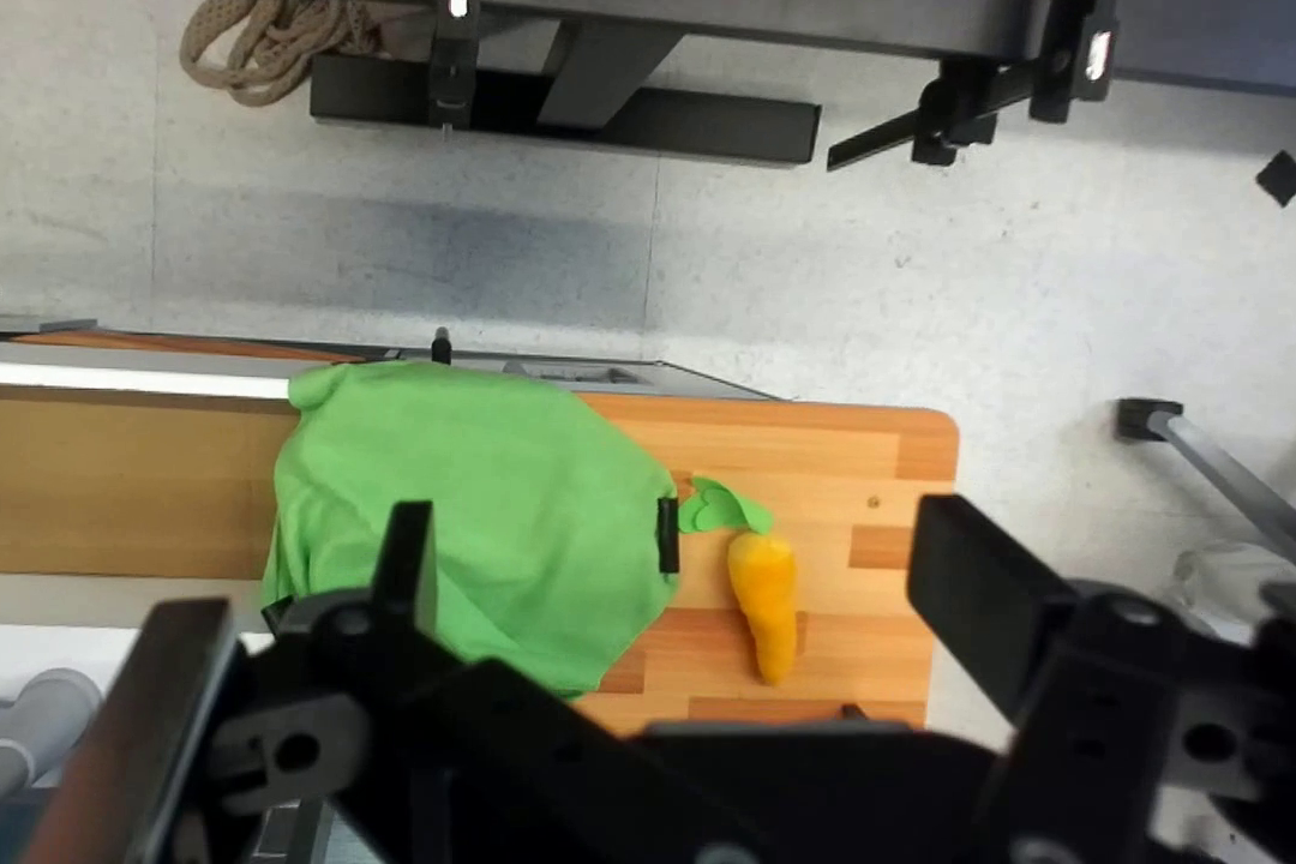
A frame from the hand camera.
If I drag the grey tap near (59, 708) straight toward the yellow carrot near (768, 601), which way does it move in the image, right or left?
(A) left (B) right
(B)
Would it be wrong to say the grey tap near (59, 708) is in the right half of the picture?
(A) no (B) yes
(B)
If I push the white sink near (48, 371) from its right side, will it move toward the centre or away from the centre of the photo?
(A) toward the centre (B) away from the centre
(B)
